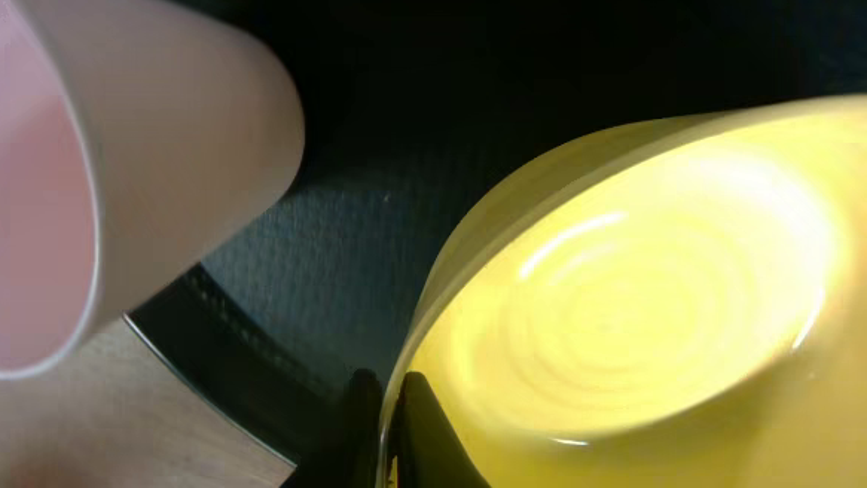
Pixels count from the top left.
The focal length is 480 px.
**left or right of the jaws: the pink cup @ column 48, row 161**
left

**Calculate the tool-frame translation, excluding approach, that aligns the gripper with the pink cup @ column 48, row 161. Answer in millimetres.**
left by 78 millimetres, up by 37 millimetres

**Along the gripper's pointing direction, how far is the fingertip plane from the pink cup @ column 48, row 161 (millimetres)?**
34 millimetres

